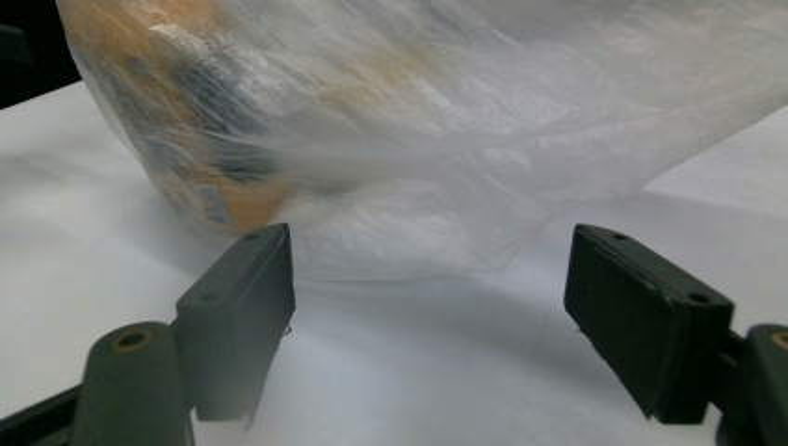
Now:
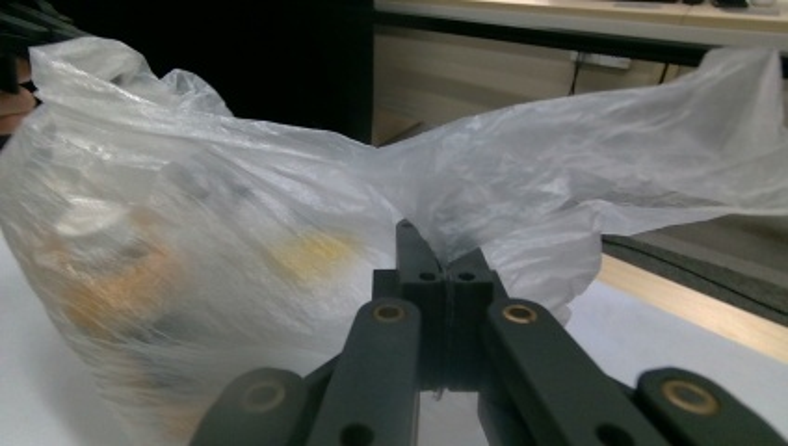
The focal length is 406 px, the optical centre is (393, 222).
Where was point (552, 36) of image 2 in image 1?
out of view
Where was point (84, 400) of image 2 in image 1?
[130, 228]
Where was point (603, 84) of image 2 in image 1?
out of view
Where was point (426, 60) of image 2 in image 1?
out of view
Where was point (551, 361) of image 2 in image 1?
on the gripper
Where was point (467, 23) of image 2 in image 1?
out of view
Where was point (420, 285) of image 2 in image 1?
on the gripper
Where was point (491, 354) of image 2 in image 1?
on the gripper
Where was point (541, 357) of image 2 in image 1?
on the gripper
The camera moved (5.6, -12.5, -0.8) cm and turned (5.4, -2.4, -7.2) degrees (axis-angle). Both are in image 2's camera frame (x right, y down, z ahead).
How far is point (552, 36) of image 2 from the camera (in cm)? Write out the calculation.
Same point in image 1: out of view, so can't triangulate
Depth ≈ 105.5 cm
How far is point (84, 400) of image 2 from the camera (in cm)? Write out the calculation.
Same point in image 1: (130, 228)
Lens distortion: small
With the camera's turn undone = (130, 228) rotated by (-5.4, 2.4, 7.2) degrees = (152, 234)
Parallax in y = 234 - 400 = -166 px
Pixels from centre = 234 - 222 = 12 px
Depth = (focal length × move down - pixels from centre × move ahead) / parallax = (406 × (-12.5) - 12 × (-0.8)) / (-166) = (-5075 - (-9.6)) / (-166) = -5065.4 / (-166) = 30.5 cm
